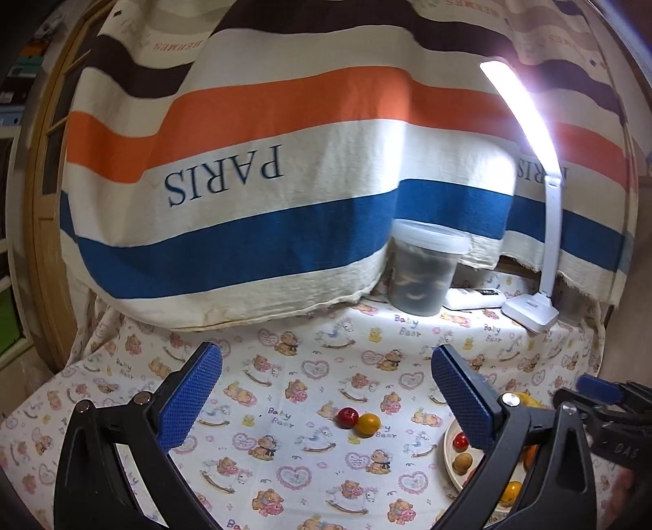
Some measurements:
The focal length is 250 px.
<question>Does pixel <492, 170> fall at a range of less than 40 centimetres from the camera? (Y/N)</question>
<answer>Y</answer>
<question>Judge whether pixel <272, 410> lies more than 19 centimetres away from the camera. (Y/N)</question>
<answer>Y</answer>
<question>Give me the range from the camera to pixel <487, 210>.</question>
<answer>around 27.9 centimetres</answer>
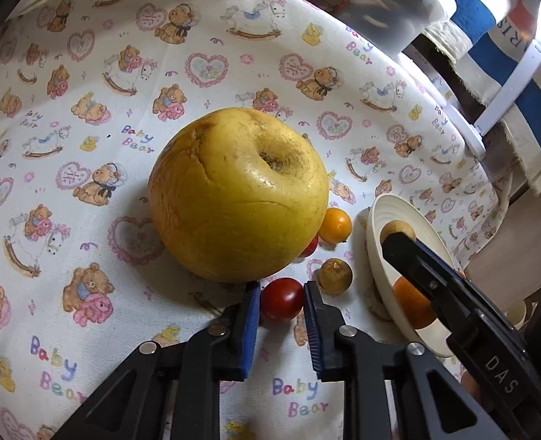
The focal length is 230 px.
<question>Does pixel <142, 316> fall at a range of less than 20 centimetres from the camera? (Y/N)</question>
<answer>Y</answer>
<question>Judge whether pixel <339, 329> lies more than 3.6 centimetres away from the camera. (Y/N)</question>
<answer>Y</answer>
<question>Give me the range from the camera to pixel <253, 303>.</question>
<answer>around 9.8 centimetres</answer>
